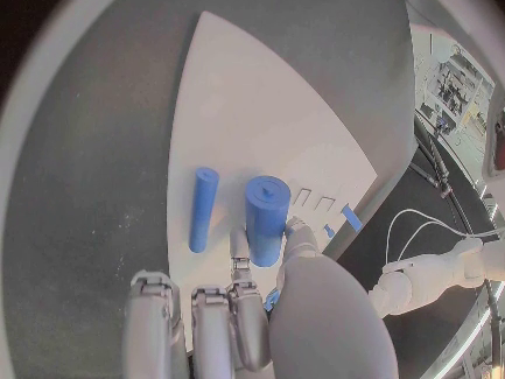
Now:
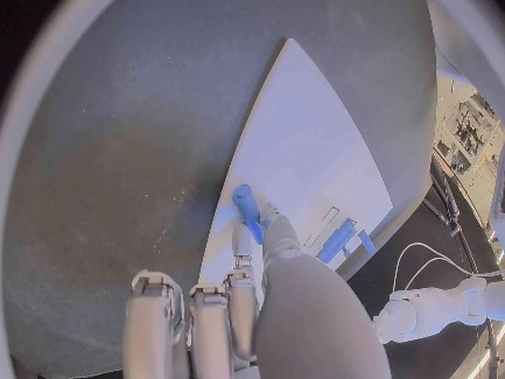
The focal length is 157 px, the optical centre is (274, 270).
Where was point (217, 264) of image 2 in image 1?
[185, 273]
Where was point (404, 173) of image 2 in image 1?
[384, 139]
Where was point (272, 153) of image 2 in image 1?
[214, 144]
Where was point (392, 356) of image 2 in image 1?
[392, 330]
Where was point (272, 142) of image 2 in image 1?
[211, 132]
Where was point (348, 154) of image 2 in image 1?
[312, 126]
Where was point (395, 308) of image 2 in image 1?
[390, 281]
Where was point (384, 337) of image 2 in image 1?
[380, 312]
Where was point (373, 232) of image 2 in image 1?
[358, 206]
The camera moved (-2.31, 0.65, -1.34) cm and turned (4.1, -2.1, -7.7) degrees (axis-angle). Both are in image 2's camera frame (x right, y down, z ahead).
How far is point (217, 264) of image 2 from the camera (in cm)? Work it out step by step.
Match in image 1: (185, 273)
Lens distortion: too large to triangulate
Estimated depth ≈ 15.5 cm
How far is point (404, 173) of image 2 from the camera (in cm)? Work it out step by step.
Match in image 1: (384, 139)
Lens distortion: too large to triangulate
Estimated depth ≈ 21.5 cm
